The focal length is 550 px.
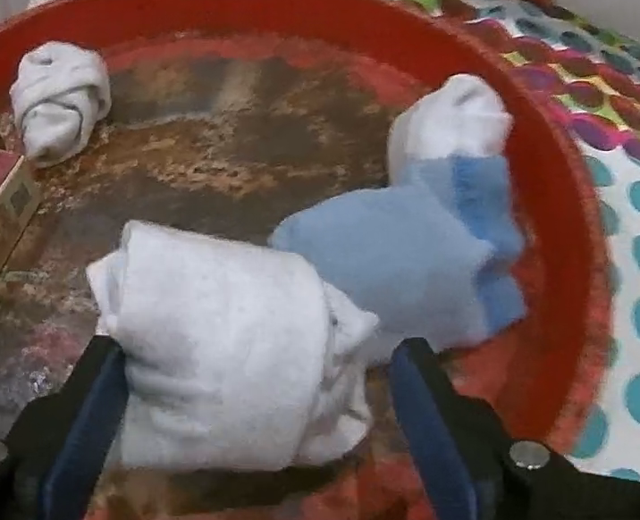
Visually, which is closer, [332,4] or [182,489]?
[182,489]

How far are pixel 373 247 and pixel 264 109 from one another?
0.135m

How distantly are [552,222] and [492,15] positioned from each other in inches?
7.70

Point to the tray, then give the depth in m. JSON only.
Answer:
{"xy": [562, 154], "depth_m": 0.212}

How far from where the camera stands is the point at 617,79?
316 mm

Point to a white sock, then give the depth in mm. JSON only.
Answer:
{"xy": [450, 127], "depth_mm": 200}

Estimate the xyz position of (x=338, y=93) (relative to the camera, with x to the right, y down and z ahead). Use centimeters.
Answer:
(1.1, -8.8, 28.2)

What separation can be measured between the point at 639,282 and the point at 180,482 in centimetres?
20.8

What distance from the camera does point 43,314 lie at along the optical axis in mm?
193

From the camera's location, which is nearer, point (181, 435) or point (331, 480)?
point (181, 435)

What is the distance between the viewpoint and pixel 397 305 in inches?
6.57

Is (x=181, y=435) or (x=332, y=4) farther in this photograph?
(x=332, y=4)

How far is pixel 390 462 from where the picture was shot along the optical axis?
0.173m

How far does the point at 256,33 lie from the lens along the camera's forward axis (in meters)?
0.309

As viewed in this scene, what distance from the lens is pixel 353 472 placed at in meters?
0.171

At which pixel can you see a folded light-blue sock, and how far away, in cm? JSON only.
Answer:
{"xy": [410, 261], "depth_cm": 16.8}

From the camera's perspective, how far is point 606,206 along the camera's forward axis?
247 millimetres

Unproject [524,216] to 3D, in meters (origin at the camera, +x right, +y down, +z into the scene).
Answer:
(0.092, -0.018, 0.234)

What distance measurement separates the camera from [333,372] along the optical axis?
0.133 metres
